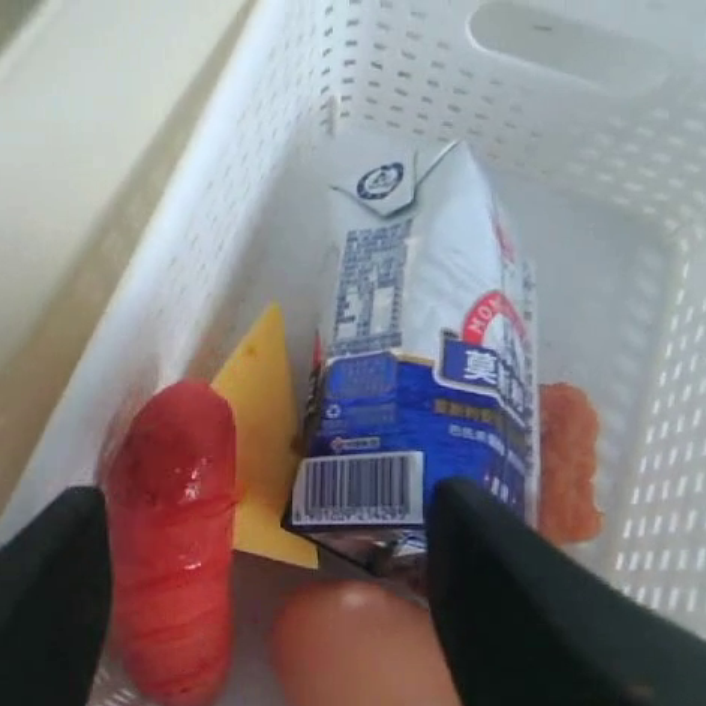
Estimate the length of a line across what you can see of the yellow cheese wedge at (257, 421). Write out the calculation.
Actual size ≈ 5.9 cm
Edges: (245, 334), (277, 561)
Apparent size = √((277 - 245)² + (561 - 334)²) = 229 px
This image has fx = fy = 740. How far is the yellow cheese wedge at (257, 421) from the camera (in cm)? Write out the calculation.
Distance from the camera = focal length × actual size / apparent size = 740 × 5.9 / 229 = 19.1 cm
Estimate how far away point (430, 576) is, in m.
0.118
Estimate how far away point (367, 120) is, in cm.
25.0
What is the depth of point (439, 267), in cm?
17.6
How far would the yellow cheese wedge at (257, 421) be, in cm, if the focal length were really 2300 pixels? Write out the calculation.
Distance from the camera = focal length × actual size / apparent size = 2300 × 5.9 / 229 = 59.3 cm
